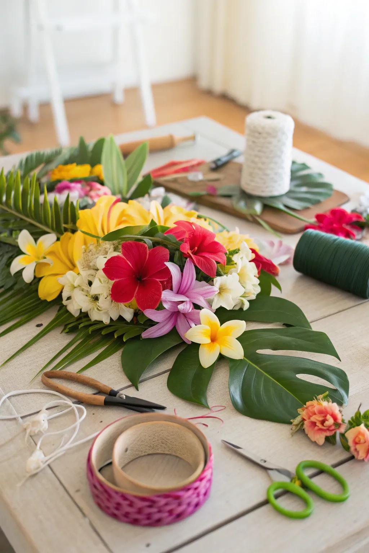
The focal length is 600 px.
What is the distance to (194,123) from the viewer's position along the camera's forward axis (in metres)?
1.88

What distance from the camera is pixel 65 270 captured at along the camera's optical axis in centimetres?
104

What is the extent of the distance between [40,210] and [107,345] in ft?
1.09

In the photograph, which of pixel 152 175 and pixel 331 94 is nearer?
pixel 152 175

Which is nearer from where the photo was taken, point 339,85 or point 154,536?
point 154,536

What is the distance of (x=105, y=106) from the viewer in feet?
12.0

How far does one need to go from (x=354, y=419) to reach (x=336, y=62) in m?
2.68

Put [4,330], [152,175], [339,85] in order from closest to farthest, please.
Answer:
[4,330], [152,175], [339,85]

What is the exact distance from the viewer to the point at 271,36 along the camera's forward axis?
3.37 meters

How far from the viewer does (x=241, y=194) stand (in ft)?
4.61

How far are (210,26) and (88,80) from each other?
0.91 meters

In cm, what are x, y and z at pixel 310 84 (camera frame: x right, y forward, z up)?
(68, 325, 105)

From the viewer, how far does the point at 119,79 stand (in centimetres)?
360

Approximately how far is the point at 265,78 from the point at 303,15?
0.45 m

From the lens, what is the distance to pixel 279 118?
4.39 feet

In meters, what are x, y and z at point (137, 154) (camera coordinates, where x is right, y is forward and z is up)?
(-0.11, 1.36, 0.28)

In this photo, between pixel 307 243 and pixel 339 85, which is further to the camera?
pixel 339 85

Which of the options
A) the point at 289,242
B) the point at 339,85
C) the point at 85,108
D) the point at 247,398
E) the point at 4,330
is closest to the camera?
the point at 247,398

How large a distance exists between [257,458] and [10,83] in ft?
10.7

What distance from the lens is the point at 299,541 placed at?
0.63 metres

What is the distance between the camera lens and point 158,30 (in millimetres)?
3807

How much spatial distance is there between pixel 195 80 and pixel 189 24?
367 mm

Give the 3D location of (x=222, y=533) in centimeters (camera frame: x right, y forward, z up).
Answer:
(4, 65, -28)
